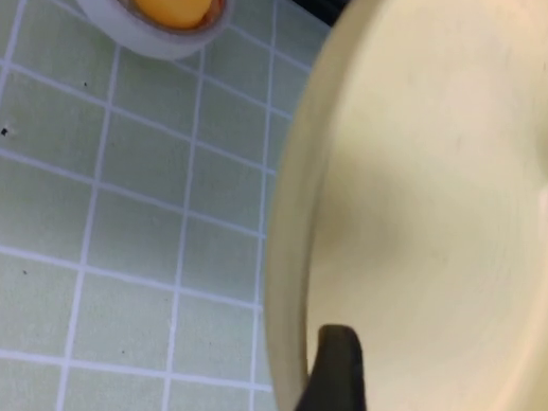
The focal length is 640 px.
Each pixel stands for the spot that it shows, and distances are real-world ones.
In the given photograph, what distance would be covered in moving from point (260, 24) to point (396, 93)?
9.02 inches

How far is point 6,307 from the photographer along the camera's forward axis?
10.28 inches

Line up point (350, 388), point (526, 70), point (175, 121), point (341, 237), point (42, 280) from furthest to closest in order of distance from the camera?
point (175, 121), point (42, 280), point (526, 70), point (341, 237), point (350, 388)

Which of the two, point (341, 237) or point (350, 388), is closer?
point (350, 388)

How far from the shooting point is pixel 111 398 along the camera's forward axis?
0.917ft

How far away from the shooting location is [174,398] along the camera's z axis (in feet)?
0.98

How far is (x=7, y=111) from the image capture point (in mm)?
284

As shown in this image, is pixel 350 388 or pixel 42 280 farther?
pixel 42 280

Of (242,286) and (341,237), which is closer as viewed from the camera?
(341,237)

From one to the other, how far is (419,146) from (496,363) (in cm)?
8.9

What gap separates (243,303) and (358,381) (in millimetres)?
254

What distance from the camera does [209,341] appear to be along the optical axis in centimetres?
32.1

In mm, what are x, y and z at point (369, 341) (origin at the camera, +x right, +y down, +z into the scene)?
(27, 39, 180)

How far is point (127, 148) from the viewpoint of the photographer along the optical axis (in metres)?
0.32

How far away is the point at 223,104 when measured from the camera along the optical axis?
0.37 metres

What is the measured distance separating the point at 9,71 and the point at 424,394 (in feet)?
0.73

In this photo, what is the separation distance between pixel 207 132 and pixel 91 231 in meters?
0.09

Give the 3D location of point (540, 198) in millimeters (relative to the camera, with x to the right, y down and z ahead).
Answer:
(99, -3, 240)

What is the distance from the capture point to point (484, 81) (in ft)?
0.68

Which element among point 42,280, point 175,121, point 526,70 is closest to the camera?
point 526,70

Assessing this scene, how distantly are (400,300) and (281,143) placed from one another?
0.709ft

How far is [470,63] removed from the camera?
0.657 ft

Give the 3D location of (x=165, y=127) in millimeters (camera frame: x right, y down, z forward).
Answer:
(-57, -41, 338)
